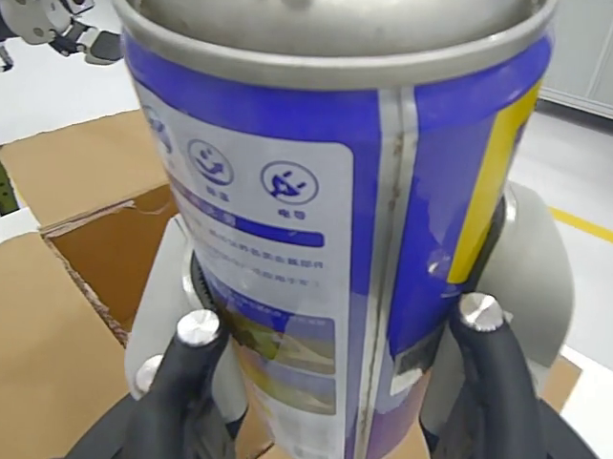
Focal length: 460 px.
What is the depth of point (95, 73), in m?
2.85
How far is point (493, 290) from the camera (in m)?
0.09
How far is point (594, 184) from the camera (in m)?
2.23
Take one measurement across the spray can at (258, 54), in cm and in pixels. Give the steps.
Physical size ≈ 5.8 cm
Edge pixels: (117, 9), (518, 137)
Size in pixels = sqrt((518 - 117)^2 + (137 - 9)^2) = 421 px
